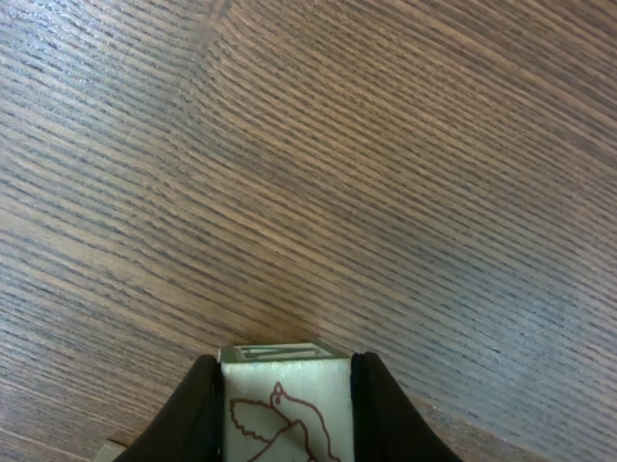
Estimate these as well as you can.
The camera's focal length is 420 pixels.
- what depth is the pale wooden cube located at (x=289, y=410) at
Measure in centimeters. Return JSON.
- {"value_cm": 9.2}
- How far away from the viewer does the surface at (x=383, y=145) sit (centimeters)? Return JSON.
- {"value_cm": 11.7}
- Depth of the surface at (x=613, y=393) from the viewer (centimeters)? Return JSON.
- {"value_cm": 13.8}
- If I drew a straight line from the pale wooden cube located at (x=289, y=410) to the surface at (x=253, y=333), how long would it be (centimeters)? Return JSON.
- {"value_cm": 3.2}
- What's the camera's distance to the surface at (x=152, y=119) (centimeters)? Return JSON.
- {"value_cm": 10.8}
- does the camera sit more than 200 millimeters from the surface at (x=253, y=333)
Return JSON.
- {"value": false}
